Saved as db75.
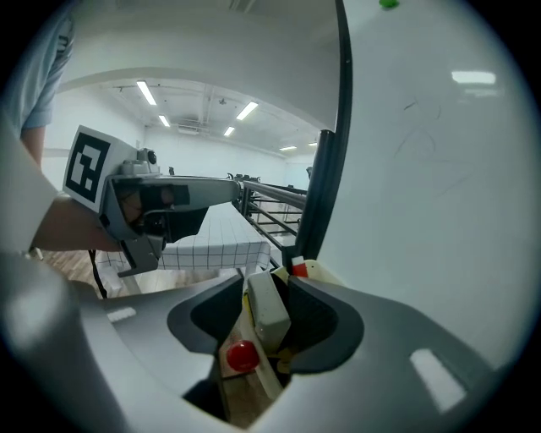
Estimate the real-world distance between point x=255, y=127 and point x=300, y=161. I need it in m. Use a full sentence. Measured point to point, point x=255, y=127 and point x=300, y=161 are 2.5 metres apart.
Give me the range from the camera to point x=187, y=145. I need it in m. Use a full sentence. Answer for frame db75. The distance from the camera to point x=187, y=145 is 4.5 metres.
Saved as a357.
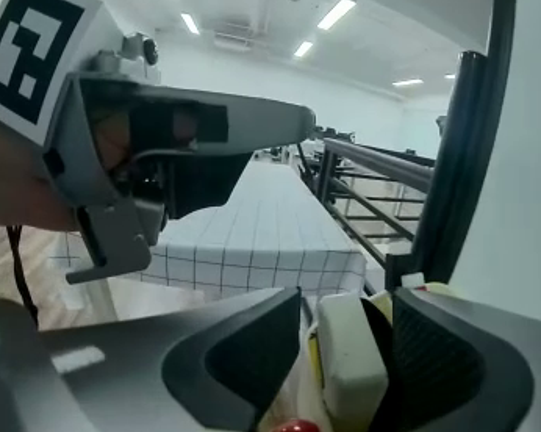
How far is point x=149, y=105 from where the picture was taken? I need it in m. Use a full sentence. From the viewpoint of this photo, point x=149, y=105 is 0.1 metres away.
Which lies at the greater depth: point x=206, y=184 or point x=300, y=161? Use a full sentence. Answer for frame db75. Of point x=206, y=184 and point x=300, y=161, the one sitting further away is point x=300, y=161.
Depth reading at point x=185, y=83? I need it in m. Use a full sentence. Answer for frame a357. The range from the camera to point x=185, y=83 is 5.6 metres.
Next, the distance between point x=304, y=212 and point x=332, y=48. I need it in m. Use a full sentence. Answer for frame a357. The 3D distance between point x=304, y=212 and point x=332, y=48 comes to 5.3 metres.
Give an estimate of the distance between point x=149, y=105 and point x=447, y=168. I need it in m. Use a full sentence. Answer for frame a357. distance from point x=149, y=105 to point x=447, y=168 is roughly 0.2 metres
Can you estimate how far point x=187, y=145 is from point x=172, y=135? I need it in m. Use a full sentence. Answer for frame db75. As the crow flies, point x=172, y=135 to point x=187, y=145 is 0.9 metres.
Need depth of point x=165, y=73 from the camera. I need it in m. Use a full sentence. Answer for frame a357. Along the camera's viewing axis, point x=165, y=73 is 5.5 metres out.
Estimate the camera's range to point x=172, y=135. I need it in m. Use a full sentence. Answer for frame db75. Looking through the camera, point x=172, y=135 is about 4.1 metres away.
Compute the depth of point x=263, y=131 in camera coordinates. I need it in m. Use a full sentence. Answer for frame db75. From where the picture was taken, point x=263, y=131 is about 4.8 metres away.
